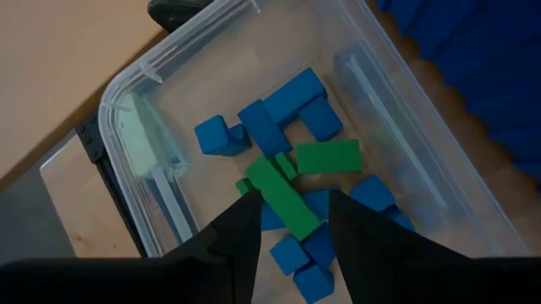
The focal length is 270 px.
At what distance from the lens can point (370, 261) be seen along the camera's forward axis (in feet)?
0.234

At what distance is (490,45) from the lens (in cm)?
17.6

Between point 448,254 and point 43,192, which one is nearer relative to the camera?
point 448,254

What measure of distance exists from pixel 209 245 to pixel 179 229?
171 mm

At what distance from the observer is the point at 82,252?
0.392 metres

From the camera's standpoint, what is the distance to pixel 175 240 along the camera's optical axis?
21.3cm

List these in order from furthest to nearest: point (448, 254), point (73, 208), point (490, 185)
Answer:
point (73, 208)
point (490, 185)
point (448, 254)

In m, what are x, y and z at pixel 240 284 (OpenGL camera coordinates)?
(-0.008, -0.032, -0.066)

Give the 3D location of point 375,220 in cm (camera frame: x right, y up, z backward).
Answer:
(2.9, -1.9, -7.7)

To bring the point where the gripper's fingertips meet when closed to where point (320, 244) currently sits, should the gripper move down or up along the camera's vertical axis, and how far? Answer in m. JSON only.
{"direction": "down", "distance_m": 0.071}

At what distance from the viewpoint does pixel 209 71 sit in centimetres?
34.2

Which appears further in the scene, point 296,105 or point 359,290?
point 296,105

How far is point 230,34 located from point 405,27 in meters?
0.198

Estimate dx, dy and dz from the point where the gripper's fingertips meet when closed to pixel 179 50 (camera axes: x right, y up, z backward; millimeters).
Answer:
(-75, 92, -81)

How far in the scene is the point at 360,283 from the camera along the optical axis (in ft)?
0.255

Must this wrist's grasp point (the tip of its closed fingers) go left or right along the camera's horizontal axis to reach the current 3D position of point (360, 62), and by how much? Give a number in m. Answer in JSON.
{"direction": "right", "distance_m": 0.043}

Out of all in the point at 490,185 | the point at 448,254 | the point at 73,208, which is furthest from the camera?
the point at 73,208

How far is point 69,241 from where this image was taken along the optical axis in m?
0.405

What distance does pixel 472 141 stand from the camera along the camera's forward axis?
258mm

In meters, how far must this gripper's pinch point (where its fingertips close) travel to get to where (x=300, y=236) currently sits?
0.161

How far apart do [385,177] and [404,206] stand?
33 millimetres

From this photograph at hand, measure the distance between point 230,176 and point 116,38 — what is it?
0.269m

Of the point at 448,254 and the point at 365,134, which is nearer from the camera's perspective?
the point at 448,254

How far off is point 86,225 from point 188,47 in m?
0.339

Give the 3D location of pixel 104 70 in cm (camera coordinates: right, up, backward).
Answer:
(-24.5, 12.2, -39.6)

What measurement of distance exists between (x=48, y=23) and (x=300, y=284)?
0.535 metres

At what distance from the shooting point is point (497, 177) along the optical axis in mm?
252
